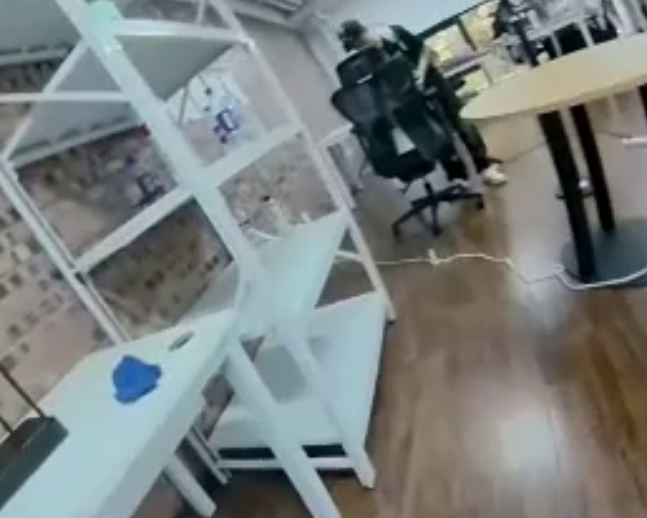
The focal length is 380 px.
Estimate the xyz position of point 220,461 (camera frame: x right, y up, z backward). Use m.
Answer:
(-0.355, -0.785, -1.306)

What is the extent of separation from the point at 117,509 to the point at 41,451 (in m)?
0.24

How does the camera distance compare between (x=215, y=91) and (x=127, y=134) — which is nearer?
(x=215, y=91)

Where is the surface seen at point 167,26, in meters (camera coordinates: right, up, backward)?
(-0.384, 0.688, -0.973)

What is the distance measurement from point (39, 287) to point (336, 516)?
1173 mm

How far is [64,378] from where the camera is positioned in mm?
898

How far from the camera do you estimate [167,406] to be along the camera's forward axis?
1.788 feet

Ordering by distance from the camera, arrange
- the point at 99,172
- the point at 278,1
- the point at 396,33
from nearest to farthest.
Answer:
the point at 99,172 → the point at 396,33 → the point at 278,1

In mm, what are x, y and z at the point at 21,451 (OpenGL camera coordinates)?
(-511, -339, -460)

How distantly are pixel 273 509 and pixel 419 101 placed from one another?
2459mm

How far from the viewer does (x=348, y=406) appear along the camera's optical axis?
4.120 feet

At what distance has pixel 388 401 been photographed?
148.6 centimetres

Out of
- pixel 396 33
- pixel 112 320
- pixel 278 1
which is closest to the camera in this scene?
pixel 112 320

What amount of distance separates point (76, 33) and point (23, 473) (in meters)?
1.77

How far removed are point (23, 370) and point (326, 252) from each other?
3.497ft

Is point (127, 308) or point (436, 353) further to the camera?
point (436, 353)

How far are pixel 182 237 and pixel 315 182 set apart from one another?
6.977 feet

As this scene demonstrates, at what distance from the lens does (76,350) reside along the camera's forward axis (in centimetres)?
98.8

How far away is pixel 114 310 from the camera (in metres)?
1.19

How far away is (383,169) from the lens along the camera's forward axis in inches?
107.46

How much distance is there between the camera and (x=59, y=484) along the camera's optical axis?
41.6 centimetres

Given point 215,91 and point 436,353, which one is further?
point 436,353

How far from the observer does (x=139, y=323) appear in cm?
127.5
